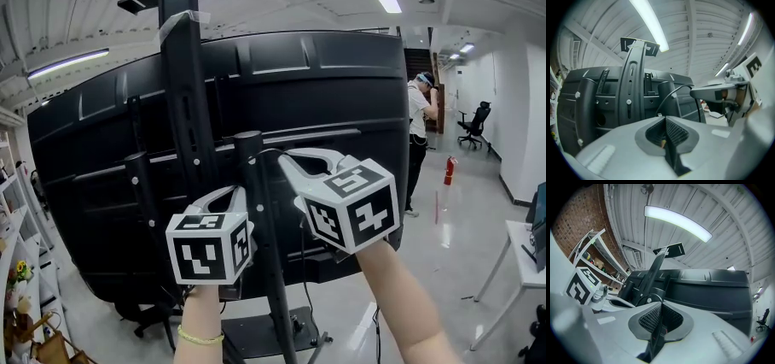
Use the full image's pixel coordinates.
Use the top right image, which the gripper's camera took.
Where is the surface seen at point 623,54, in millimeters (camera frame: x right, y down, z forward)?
(-1106, -1006, 1094)

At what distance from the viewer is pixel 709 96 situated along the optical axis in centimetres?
8.6

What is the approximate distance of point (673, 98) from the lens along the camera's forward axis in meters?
0.123

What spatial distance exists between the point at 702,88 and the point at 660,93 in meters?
0.101

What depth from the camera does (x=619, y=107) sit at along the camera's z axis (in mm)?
106

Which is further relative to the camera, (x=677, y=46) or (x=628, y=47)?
(x=677, y=46)

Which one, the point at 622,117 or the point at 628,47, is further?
the point at 628,47

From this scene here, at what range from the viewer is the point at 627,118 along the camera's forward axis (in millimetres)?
106

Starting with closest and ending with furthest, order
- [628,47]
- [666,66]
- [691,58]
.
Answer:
1. [628,47]
2. [691,58]
3. [666,66]

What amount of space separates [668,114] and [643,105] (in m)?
0.069

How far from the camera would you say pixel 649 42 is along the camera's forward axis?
0.261 metres

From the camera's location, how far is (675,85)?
0.366 m

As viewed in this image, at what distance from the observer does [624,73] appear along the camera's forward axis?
138 mm

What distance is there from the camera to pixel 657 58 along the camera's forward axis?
1.562 m

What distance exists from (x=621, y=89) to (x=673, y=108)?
0.143 meters

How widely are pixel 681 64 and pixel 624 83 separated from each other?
225.0cm

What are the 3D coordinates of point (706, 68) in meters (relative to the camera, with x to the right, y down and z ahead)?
(2.275, -1.150, 2.175)
